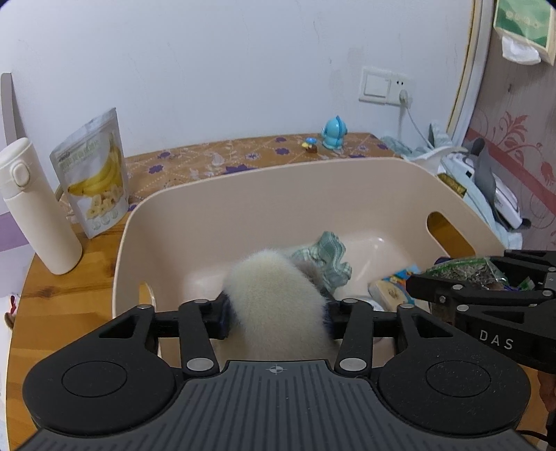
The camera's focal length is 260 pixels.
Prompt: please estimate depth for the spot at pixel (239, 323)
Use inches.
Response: The camera is separated from the spot at pixel (239, 323) by 4.2 in.

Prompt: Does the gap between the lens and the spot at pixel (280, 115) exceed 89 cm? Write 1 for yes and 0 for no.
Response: 0

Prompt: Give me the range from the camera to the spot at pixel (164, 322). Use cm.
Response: The spot at pixel (164, 322) sits 8.9 cm from the camera.

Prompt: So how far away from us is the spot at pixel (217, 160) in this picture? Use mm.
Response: Relative to the camera, the spot at pixel (217, 160) sits at a depth of 474 mm.

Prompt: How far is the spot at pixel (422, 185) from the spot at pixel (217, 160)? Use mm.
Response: Measured point to point, the spot at pixel (422, 185) and the spot at pixel (217, 160) are 360 mm apart.

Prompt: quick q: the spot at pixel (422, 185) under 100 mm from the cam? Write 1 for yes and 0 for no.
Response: 0

